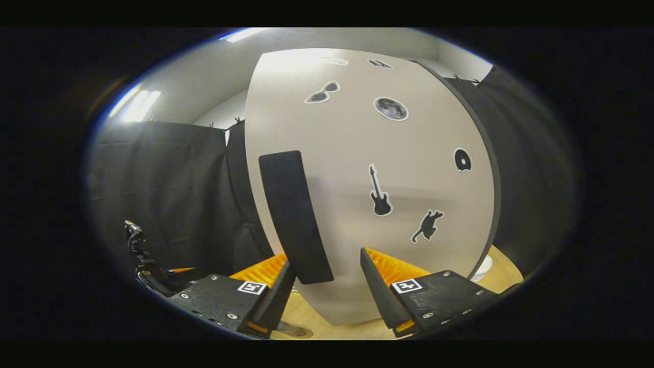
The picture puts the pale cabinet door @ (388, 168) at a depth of 14.3 cm.
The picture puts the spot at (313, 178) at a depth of 14.4 cm.
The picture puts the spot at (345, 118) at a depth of 14.3 cm.
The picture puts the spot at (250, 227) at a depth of 99.0 cm.
